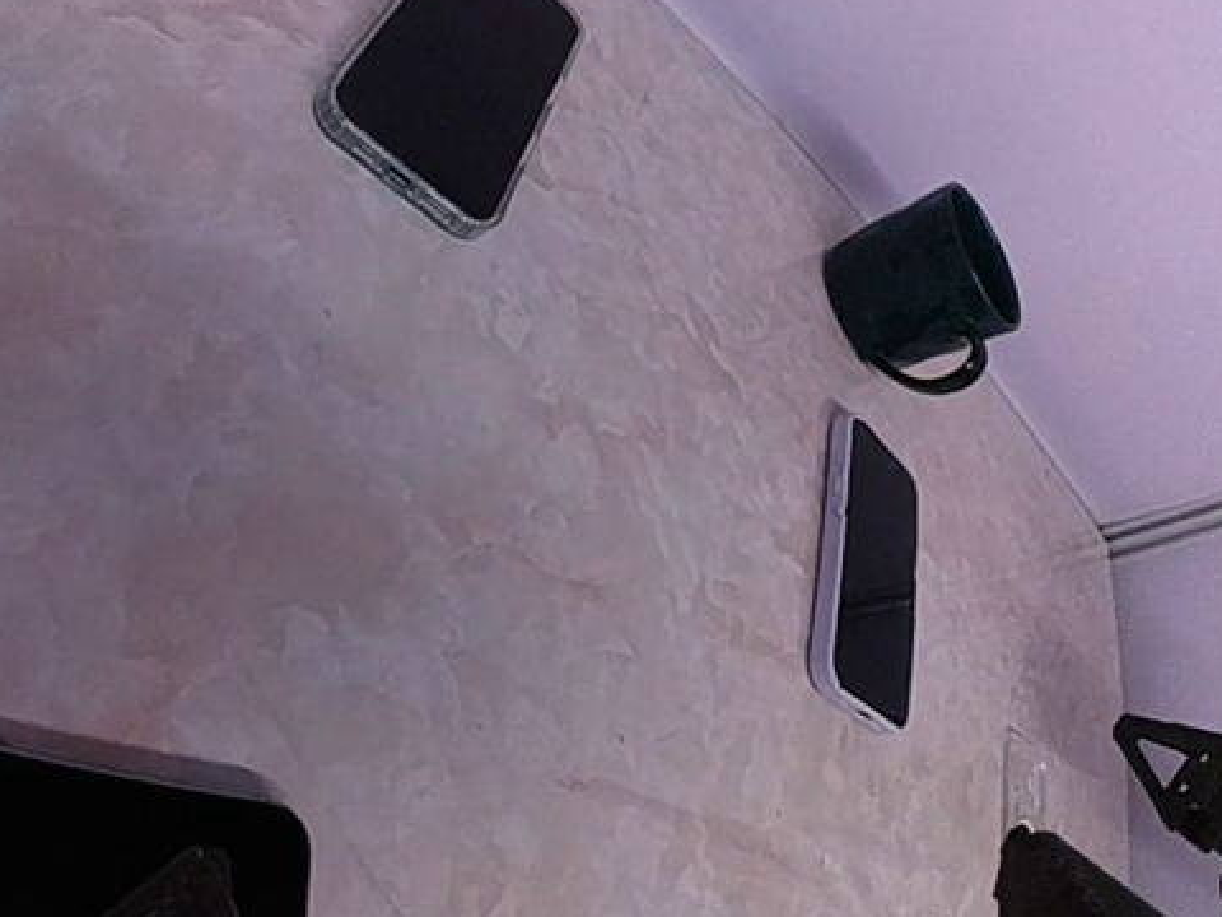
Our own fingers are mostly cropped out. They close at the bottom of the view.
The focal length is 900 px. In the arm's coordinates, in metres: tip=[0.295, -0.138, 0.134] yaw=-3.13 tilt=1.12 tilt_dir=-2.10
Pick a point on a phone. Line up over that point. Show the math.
Phone: at (436, 100)
Spot straight below the gripper: (205, 856)
Error right in the image ≈ 0.037 m
Error up in the image ≈ 0.239 m
Image right, in the arm's axes = (cos(yaw), sin(yaw)) = (cos(-3.13), sin(-3.13)) = (-1.000, -0.012)
Image up, in the arm's axes = (-sin(yaw), cos(yaw)) = (0.012, -1.000)
Move = error right × image right + error up × image up = 0.037 × (-1.000, -0.012) + 0.239 × (0.012, -1.000) = (-0.034, -0.239) m
New position = tip + move = (0.295, -0.138) + (-0.034, -0.239) = (0.261, -0.377) m
Distance to move = √((-0.034)² + (-0.239)²) = 0.241 m
Already lined up (within 0.02 m)? 0.241 ≥ 0.02, so no
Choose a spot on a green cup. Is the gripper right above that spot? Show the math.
Green cup: at (922, 289)
Spot straight below the gripper: (205, 856)
Error right in the image ≈ 0.307 m
Error up in the image ≈ 0.268 m
Image right, in the arm's axes = (cos(yaw), sin(yaw)) = (cos(-3.13), sin(-3.13)) = (-1.000, -0.012)
Image up, in the arm's axes = (-sin(yaw), cos(yaw)) = (0.012, -1.000)
Move = error right × image right + error up × image up = 0.307 × (-1.000, -0.012) + 0.268 × (0.012, -1.000) = (-0.304, -0.272) m
New position = tip + move = (0.295, -0.138) + (-0.304, -0.272) = (-0.009, -0.410) m
Distance to move = √((-0.304)² + (-0.272)²) = 0.408 m
Lined up (within 0.02 m)? 0.408 ≥ 0.02, so no
